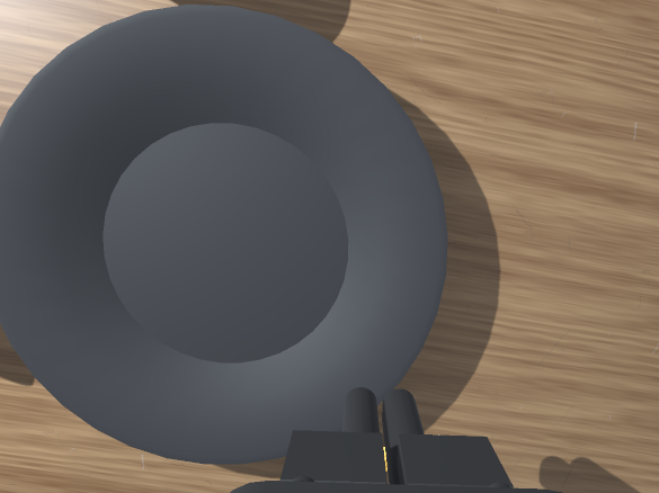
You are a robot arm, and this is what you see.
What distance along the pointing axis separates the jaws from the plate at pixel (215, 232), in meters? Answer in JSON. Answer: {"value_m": 0.049}
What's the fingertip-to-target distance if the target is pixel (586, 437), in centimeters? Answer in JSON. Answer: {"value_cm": 12.3}
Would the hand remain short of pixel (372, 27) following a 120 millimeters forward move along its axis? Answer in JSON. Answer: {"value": false}
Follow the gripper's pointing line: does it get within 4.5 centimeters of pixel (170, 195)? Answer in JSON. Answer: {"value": false}
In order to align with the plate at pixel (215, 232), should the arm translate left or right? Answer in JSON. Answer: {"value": "left"}
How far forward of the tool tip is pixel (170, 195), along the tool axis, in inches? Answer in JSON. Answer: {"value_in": 1.9}
